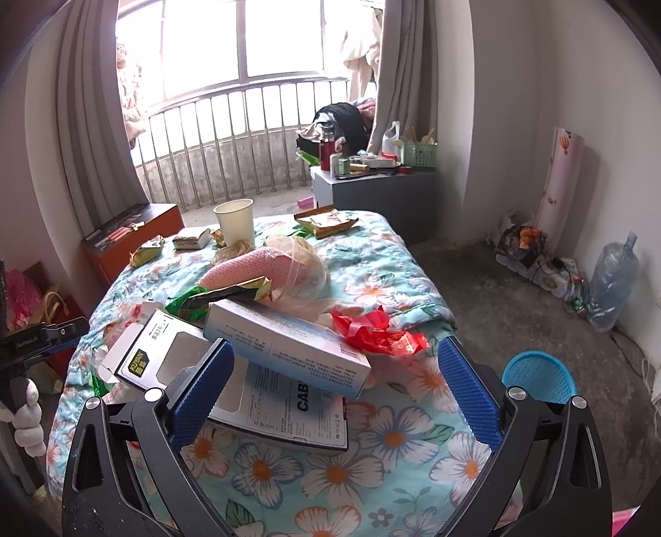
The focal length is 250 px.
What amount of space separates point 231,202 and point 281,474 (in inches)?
16.86

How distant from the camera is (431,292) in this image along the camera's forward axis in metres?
0.331

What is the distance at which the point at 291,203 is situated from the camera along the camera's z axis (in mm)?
1943

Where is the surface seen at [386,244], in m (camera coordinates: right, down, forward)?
(0.080, -0.046, 0.420)

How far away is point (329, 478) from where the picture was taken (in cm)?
15.9

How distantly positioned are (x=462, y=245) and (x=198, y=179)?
7.178 feet

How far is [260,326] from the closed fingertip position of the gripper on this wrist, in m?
0.073

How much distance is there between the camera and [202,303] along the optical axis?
197mm

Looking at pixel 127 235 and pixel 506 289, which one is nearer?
pixel 127 235

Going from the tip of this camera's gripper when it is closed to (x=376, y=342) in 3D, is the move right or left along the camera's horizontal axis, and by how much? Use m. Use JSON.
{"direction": "right", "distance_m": 0.035}

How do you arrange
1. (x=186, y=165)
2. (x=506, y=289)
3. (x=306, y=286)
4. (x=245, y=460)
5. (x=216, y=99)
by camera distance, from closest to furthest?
1. (x=245, y=460)
2. (x=306, y=286)
3. (x=506, y=289)
4. (x=216, y=99)
5. (x=186, y=165)

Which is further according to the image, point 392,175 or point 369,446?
point 392,175

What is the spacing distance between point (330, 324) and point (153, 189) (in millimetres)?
2479

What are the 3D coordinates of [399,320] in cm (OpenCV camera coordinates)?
(7.1, 5.7, 28.6)

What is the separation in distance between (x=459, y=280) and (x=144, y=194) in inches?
65.43

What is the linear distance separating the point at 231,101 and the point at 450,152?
1769mm

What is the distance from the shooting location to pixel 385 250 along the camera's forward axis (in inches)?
15.93

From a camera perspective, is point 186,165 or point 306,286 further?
point 186,165

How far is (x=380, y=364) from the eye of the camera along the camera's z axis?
0.822 ft

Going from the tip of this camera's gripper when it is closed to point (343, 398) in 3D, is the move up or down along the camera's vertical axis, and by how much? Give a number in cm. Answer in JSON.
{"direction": "down", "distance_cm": 7.7}

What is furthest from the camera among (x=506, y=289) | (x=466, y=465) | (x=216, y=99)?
(x=216, y=99)

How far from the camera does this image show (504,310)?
2.978 ft

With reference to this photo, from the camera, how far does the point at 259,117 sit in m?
1.823

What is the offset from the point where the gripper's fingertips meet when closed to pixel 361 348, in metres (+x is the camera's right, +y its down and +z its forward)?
(0.020, 0.031, 0.089)

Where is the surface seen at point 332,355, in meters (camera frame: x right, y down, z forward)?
(-0.004, 0.060, 0.177)

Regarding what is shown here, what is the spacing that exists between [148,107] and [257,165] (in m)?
1.242

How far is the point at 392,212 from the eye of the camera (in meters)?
1.179
